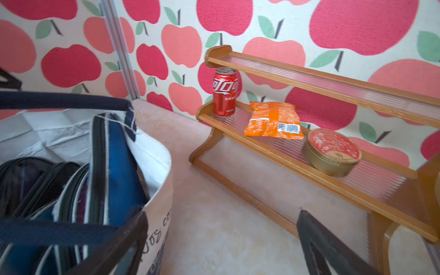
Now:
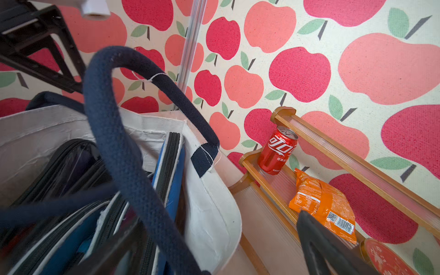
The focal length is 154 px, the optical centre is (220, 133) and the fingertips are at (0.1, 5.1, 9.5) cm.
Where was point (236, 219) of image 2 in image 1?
[169, 159]
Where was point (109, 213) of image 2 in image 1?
[61, 200]
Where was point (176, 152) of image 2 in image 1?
[104, 129]
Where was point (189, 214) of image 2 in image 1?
[143, 174]
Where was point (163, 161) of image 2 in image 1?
[92, 141]
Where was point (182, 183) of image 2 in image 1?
[130, 154]
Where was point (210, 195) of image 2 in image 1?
[146, 152]
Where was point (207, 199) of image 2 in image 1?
[146, 156]
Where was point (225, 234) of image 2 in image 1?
[166, 173]
